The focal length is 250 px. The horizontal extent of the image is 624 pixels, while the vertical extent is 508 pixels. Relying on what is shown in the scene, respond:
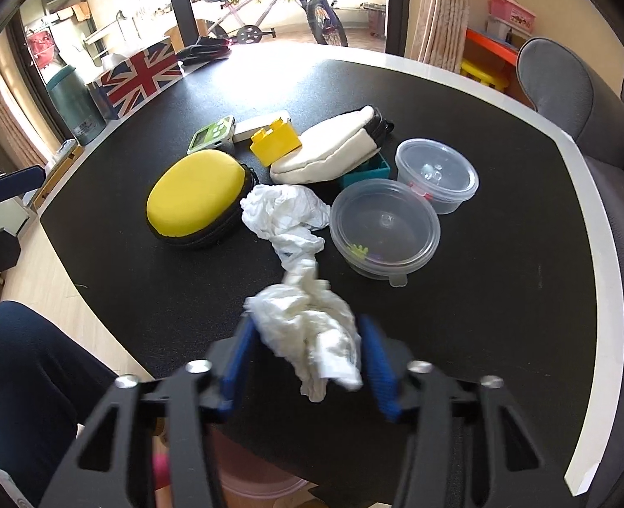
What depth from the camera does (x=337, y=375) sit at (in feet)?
0.266

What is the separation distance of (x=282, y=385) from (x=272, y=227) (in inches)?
3.17

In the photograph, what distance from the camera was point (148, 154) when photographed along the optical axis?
0.222 m

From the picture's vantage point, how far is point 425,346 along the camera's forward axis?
0.118 meters

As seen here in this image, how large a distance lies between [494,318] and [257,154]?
18.7 centimetres

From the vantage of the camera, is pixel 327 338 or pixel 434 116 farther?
pixel 434 116

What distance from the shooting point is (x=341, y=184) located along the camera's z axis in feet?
0.527

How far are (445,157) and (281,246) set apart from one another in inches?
5.11

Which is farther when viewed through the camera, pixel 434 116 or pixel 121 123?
pixel 121 123

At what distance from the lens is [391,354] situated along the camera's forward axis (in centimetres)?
8.7

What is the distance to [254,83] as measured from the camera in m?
0.283

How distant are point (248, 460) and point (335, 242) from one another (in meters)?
0.122

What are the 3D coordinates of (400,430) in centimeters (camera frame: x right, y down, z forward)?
(4.4, 8.7, 9.8)

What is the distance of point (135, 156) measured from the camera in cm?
22.5

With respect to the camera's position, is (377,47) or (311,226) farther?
(377,47)

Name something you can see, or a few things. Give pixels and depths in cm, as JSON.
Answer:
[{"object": "yellow case", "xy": [192, 199], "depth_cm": 14.1}]

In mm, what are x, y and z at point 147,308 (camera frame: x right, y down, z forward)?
(-106, 35, 137)

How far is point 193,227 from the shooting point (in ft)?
0.448
